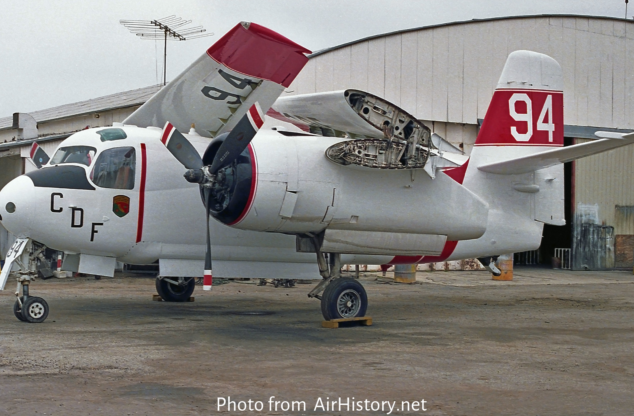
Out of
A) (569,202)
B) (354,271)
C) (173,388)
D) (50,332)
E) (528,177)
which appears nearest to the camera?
(173,388)

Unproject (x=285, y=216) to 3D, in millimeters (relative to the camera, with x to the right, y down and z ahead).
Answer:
(-508, 137, 11120)

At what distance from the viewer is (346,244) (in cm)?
1200

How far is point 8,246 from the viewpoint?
901 inches

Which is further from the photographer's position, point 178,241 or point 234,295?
point 234,295

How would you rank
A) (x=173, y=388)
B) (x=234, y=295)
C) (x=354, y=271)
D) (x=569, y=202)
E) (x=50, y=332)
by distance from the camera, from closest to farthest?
1. (x=173, y=388)
2. (x=50, y=332)
3. (x=234, y=295)
4. (x=354, y=271)
5. (x=569, y=202)

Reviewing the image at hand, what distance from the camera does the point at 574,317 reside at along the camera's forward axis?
14.0 meters

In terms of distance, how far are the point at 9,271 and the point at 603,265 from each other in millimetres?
23558

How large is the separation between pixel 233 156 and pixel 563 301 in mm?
10238

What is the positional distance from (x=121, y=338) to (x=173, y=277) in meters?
3.98

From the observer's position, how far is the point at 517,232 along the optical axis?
47.9 ft

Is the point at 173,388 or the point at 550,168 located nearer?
the point at 173,388

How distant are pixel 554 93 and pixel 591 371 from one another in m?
8.25

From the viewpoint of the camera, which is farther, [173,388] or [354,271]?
[354,271]

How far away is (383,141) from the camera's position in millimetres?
11644

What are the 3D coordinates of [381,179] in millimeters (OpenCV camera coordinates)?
(1146, -500, 12119)

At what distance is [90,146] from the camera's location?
1199 centimetres

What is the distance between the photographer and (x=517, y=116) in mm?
14813

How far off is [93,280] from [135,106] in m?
6.04

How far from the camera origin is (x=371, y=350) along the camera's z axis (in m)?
9.92

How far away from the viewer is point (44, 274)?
12451mm

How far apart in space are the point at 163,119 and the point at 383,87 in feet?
47.0

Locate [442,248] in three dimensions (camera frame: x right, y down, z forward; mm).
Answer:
(2440, 777, 13233)
